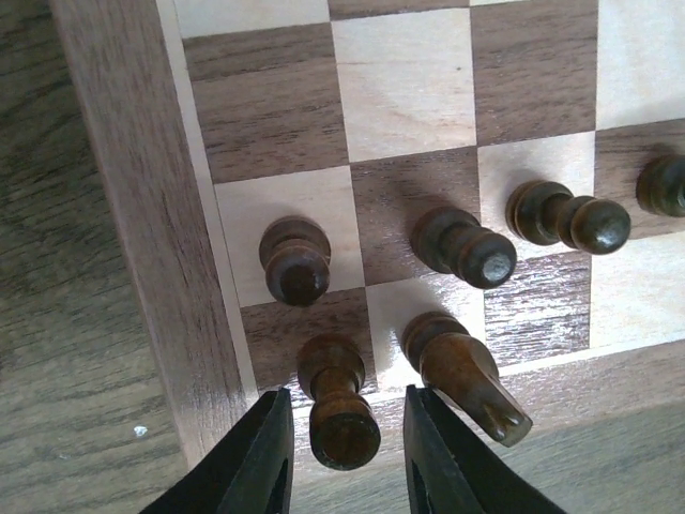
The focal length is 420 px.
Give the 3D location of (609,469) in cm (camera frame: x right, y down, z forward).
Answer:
(10.4, 8.2, 16.3)

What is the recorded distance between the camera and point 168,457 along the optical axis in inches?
5.33

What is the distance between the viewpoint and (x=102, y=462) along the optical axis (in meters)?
0.13

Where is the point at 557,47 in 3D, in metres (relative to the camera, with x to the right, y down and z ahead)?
(0.048, -0.049, 0.095)

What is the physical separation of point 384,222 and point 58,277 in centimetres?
9.3

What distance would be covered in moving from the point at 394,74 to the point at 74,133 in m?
0.08

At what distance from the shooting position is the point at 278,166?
0.307 feet

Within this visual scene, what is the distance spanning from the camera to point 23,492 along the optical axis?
5.17 inches

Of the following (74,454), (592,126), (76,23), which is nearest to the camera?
(76,23)

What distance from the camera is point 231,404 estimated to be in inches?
4.20

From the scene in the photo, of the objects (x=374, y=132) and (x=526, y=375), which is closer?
(x=374, y=132)

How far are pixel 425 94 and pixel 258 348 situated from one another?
0.07 metres

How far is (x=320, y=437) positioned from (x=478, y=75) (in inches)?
3.33

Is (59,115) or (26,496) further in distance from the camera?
(26,496)

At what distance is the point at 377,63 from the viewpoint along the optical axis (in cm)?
9.1

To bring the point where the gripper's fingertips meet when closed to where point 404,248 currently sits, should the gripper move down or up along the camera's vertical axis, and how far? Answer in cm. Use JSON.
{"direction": "up", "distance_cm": 3.8}

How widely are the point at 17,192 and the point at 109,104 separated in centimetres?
4.8

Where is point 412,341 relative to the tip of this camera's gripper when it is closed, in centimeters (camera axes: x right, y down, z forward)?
(1.5, -1.5, 0.7)

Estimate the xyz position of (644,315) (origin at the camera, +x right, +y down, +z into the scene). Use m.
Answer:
(0.085, 0.016, 0.118)

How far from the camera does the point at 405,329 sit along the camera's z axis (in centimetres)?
10.8

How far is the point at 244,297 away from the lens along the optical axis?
3.94 inches

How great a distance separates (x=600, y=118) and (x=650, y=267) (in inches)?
1.74

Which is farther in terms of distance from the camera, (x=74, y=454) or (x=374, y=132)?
(x=74, y=454)

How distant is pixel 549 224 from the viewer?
0.302 feet

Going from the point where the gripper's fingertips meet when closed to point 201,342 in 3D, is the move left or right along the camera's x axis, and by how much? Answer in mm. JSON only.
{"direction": "left", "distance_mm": 36}

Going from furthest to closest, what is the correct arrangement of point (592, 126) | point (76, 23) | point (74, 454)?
point (74, 454) → point (592, 126) → point (76, 23)

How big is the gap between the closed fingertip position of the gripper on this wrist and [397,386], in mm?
22
